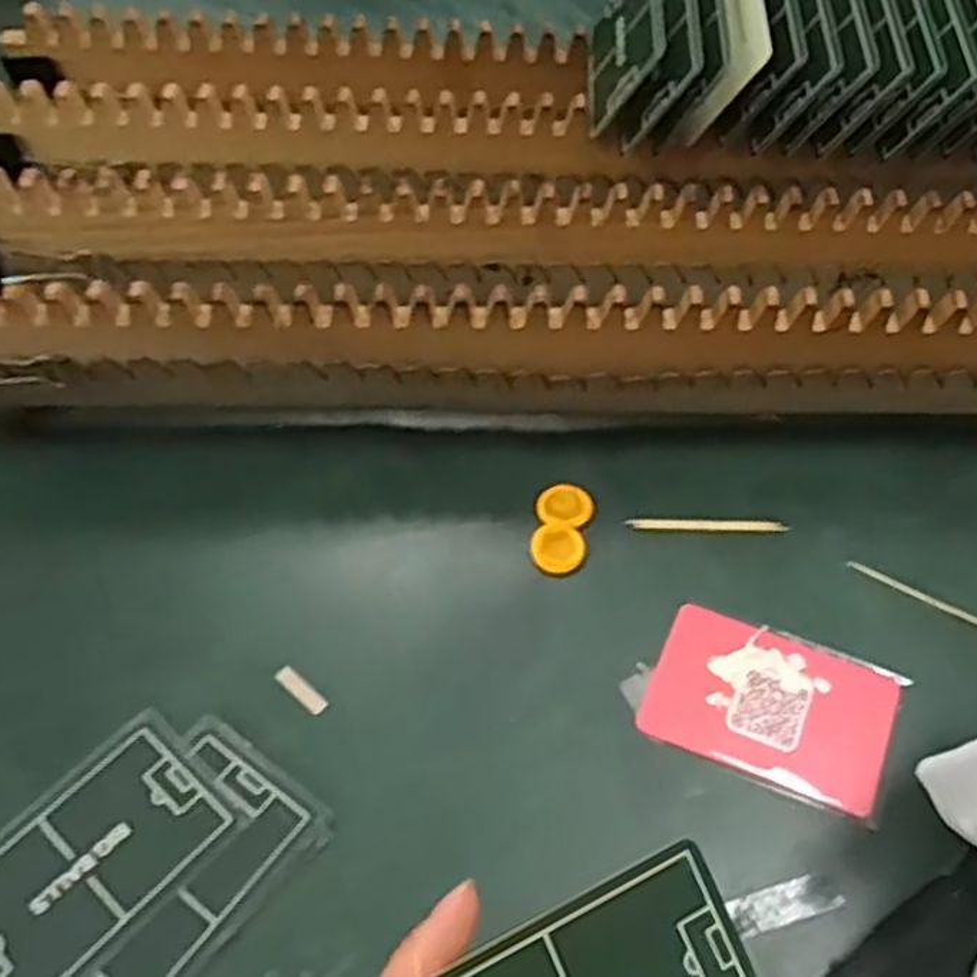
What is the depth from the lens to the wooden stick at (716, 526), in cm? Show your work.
Edge pixels: (624, 524), (786, 526)
True size across the line of sight ~ 6.6 cm
Apparent size = sqrt((786 - 624)**2 + (526 - 524)**2) = 162 px
Focal length ~ 980 px
Depth = focal length * true size / apparent size = 980 * 6.6 / 162 = 39.9 cm
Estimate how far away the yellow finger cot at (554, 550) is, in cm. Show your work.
Edge pixels: (528, 550), (587, 550)
True size across the line of sight ~ 2.3 cm
Apparent size = 587 - 528 = 59 px
Depth = focal length * true size / apparent size = 980 * 2.3 / 59 = 38.2 cm
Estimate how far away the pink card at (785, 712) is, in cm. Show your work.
Edge pixels: (651, 669), (887, 755)
True size across the line of sight ~ 9.0 cm
Apparent size = sqrt((887 - 651)**2 + (755 - 669)**2) = 251 px
Depth = focal length * true size / apparent size = 980 * 9.0 / 251 = 35.1 cm
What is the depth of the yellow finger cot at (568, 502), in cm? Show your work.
Edge pixels: (534, 505), (595, 505)
True size across the line of sight ~ 2.5 cm
Apparent size = 595 - 534 = 61 px
Depth = focal length * true size / apparent size = 980 * 2.5 / 61 = 40.2 cm
